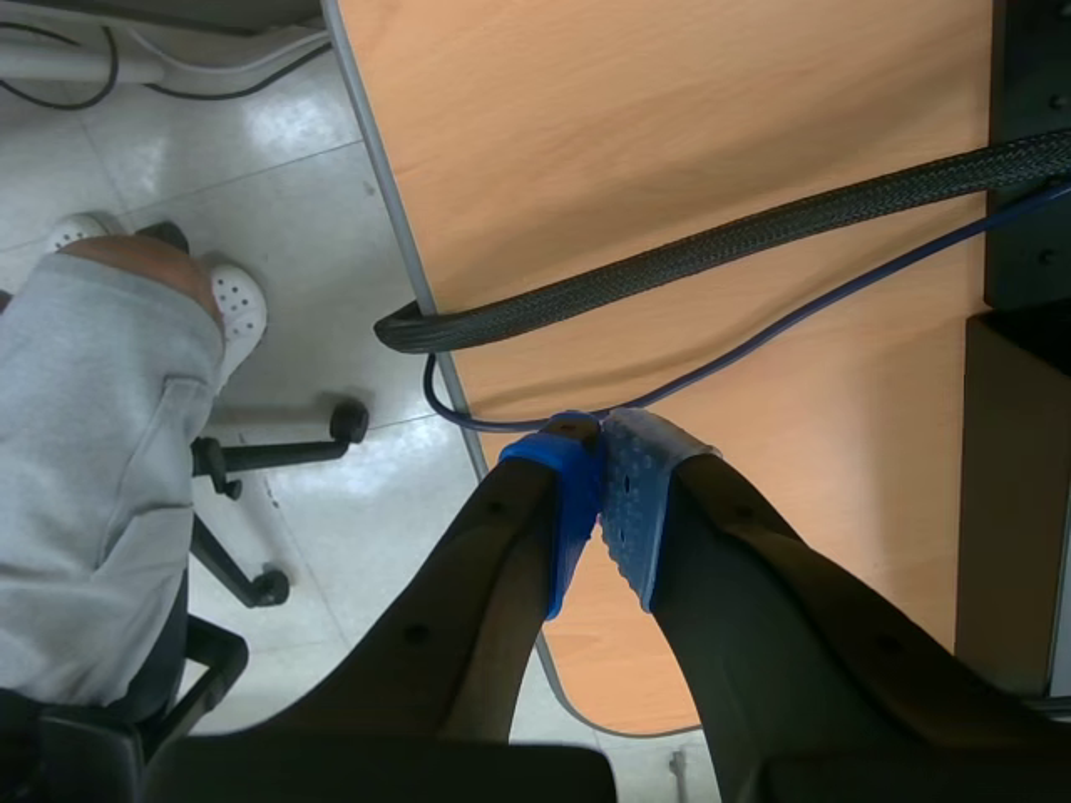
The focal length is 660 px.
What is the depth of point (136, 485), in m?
0.61
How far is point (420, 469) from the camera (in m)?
1.17
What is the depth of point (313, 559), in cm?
128.4
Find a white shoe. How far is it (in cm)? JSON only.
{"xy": [76, 226], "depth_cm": 97.5}
